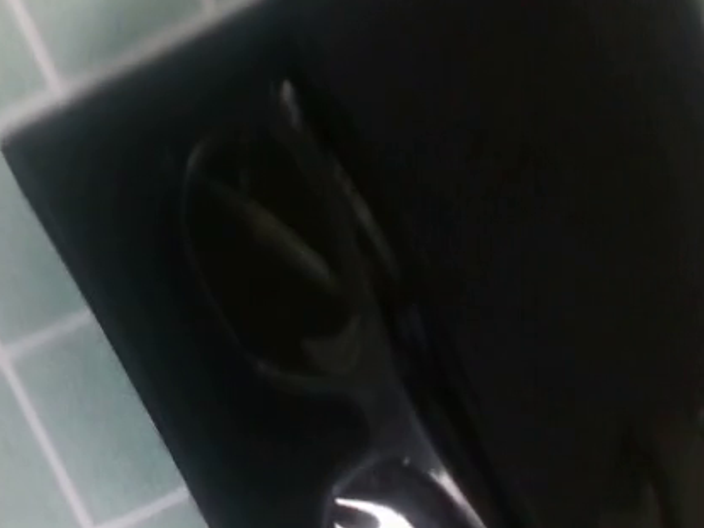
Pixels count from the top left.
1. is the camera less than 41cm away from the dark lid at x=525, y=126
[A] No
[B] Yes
[B]
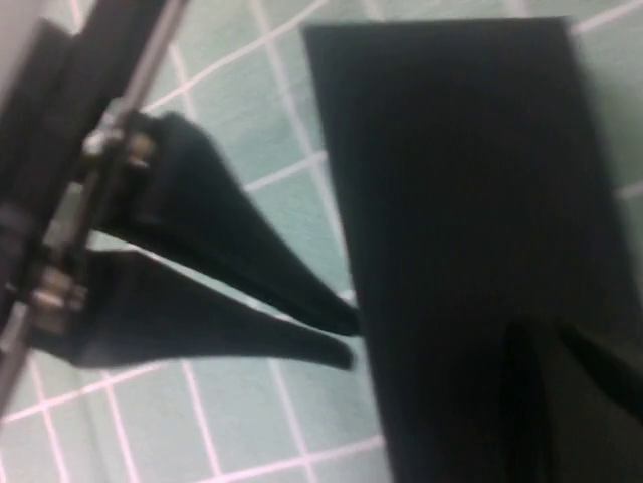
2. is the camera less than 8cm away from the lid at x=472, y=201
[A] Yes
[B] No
[B]
